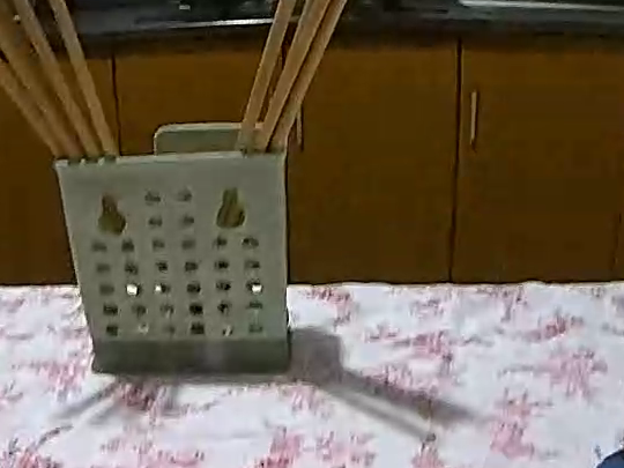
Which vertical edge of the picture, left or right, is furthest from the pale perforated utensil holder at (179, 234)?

right

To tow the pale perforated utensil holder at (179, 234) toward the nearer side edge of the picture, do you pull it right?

no

